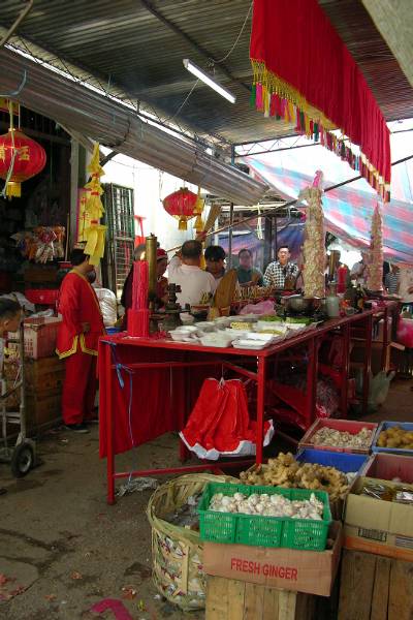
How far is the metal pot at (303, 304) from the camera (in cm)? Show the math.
Opposite edges: (282, 303), (320, 305)
Physical size ~ 32.7 cm
Apparent size = sqrt((320 - 282)**2 + (305 - 303)**2) = 38 px
Focal length ~ 520 px
Depth = focal length * physical size / apparent size = 520 * 32.7 / 38 = 447.5 cm
